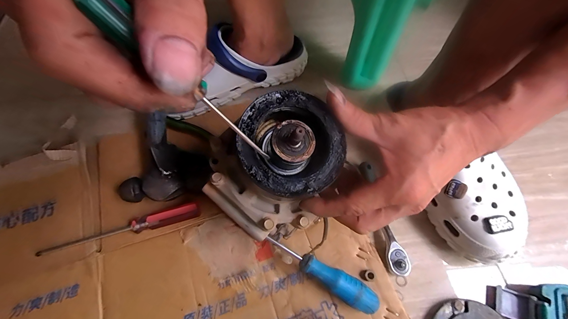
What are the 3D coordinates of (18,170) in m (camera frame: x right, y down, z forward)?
(-0.364, 0.016, 0.343)

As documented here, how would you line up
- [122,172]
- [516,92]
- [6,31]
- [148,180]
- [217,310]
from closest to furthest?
1. [516,92]
2. [217,310]
3. [148,180]
4. [122,172]
5. [6,31]

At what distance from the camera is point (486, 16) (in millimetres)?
217

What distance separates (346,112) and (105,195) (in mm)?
344

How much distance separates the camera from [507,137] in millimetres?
188

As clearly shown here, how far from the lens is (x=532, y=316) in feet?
0.944

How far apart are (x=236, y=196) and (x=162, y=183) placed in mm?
134

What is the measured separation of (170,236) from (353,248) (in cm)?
23.4

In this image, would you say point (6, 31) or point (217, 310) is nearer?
point (217, 310)

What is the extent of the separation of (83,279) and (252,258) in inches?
7.71

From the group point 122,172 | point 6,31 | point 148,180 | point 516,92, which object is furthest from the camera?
point 6,31

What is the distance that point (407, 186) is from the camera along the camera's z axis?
0.592 ft

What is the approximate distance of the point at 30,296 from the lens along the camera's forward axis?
0.919ft

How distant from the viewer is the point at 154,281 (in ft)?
0.973

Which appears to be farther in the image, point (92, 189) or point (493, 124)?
point (92, 189)

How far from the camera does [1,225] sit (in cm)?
31.4

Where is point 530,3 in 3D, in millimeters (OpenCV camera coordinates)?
(185, -117, 188)

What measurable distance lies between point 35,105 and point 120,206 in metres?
0.262

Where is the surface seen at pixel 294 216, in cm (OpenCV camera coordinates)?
(1.0, 5.4, 23.6)

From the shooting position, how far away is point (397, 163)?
0.618 feet

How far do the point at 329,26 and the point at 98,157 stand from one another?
48.3 centimetres

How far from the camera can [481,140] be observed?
19.0 cm

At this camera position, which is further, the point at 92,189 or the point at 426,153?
the point at 92,189
